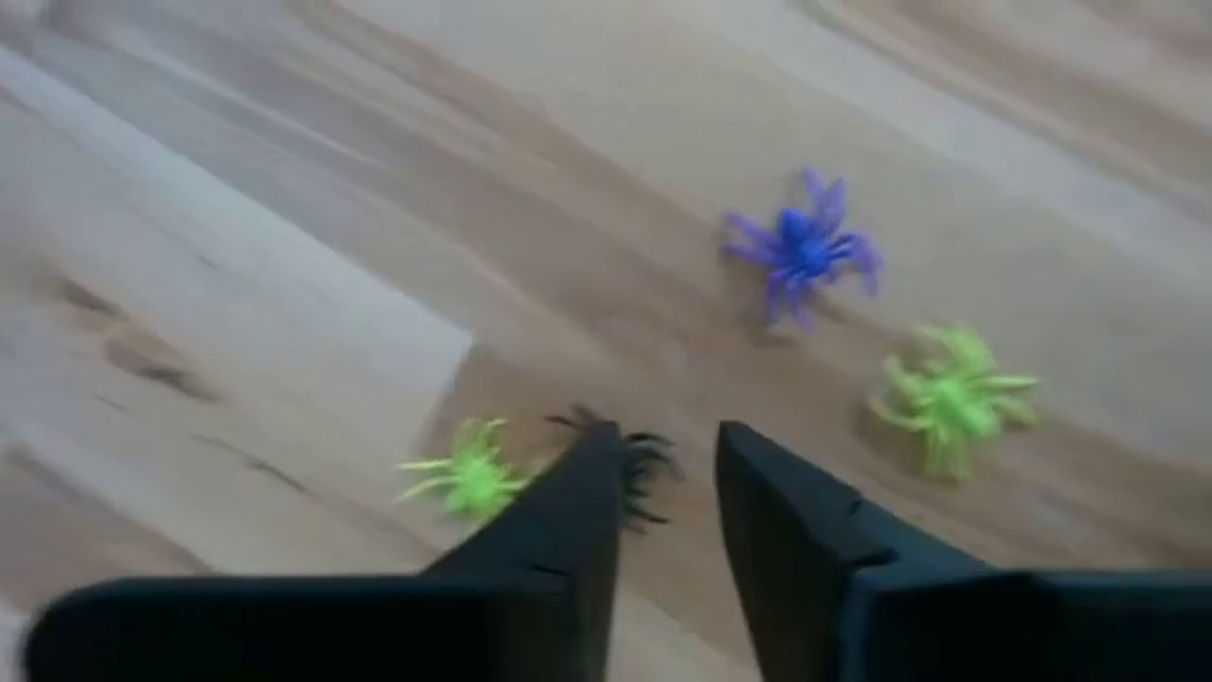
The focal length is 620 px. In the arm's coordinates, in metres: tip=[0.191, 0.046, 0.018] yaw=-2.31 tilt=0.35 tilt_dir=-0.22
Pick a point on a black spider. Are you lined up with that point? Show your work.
Black spider: at (646, 444)
Where the gripper would land: (688, 413)
Error right in the image ≈ -0.010 m
Error up in the image ≈ -0.007 m
Image right, in the arm's axes = (cos(yaw), sin(yaw)) = (cos(-2.31), sin(-2.31)) = (-0.674, -0.739)
Image up, in the arm's axes = (-sin(yaw), cos(yaw)) = (0.739, -0.674)
Move = error right × image right + error up × image up = -0.010 × (-0.674, -0.739) + (-0.007) × (0.739, -0.674) = (0.002, 0.012) m
Target = tip + move = (0.191, 0.046) + (0.002, 0.012) = (0.193, 0.058) m
Distance to move = √(0.002² + 0.012²) = 0.012 m
Lined up (within 0.02 m)? 0.012 < 0.02, so yes
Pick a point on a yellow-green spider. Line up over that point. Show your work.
Yellow-green spider: at (957, 406)
Where the gripper would land: (688, 413)
Error right in the image ≈ 0.058 m
Error up in the image ≈ 0.003 m
Image right, in the arm's axes = (cos(yaw), sin(yaw)) = (cos(-2.31), sin(-2.31)) = (-0.674, -0.739)
Image up, in the arm's axes = (-sin(yaw), cos(yaw)) = (0.739, -0.674)
Move = error right × image right + error up × image up = 0.058 × (-0.674, -0.739) + 0.003 × (0.739, -0.674) = (-0.037, -0.045) m
Target = tip + move = (0.191, 0.046) + (-0.037, -0.045) = (0.154, 0.001) m
Distance to move = √((-0.037)² + (-0.045)²) = 0.058 m
Already lined up (within 0.02 m)? 0.058 ≥ 0.02, so no
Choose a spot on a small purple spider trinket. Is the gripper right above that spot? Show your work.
Small purple spider trinket: at (802, 249)
Where the gripper would land: (688, 413)
Error right in the image ≈ 0.025 m
Error up in the image ≈ 0.038 m
Image right, in the arm's axes = (cos(yaw), sin(yaw)) = (cos(-2.31), sin(-2.31)) = (-0.674, -0.739)
Image up, in the arm's axes = (-sin(yaw), cos(yaw)) = (0.739, -0.674)
Move = error right × image right + error up × image up = 0.025 × (-0.674, -0.739) + 0.038 × (0.739, -0.674) = (0.011, -0.044) m
Target = tip + move = (0.191, 0.046) + (0.011, -0.044) = (0.202, 0.002) m
Distance to move = √(0.011² + (-0.044)²) = 0.045 m
Lined up (within 0.02 m)? 0.045 ≥ 0.02, so no
